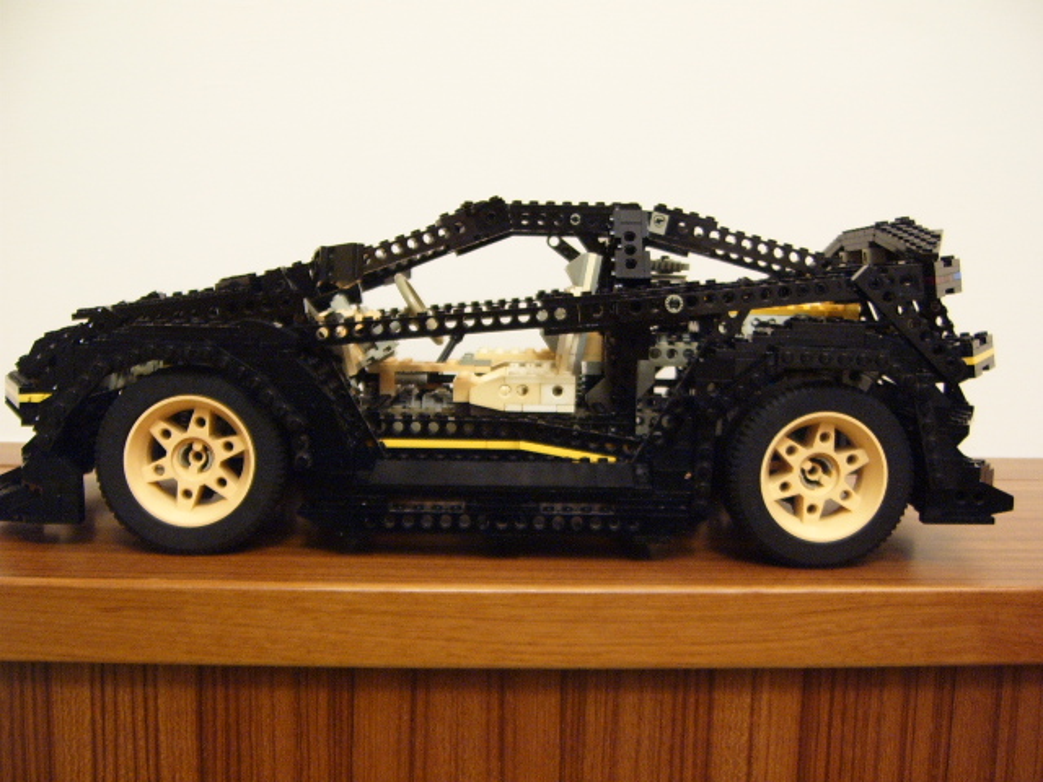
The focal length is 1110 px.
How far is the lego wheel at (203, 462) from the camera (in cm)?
48.7
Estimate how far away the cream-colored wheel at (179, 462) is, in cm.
48.7
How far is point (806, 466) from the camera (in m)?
0.477
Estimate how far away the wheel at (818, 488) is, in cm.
49.5
